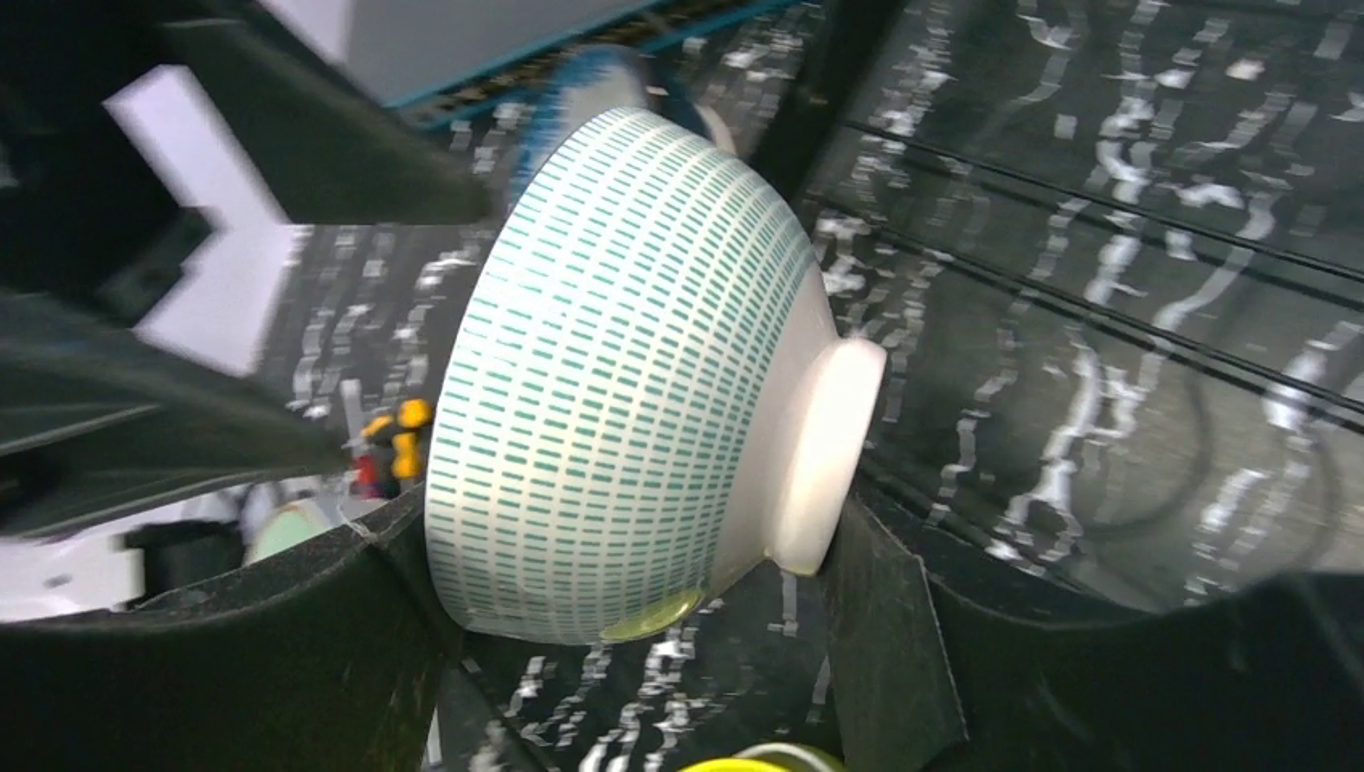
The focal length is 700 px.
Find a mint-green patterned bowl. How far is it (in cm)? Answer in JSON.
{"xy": [660, 393], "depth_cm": 10.1}
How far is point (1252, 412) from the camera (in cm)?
24.0
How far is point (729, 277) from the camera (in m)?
0.107
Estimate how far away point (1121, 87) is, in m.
0.279
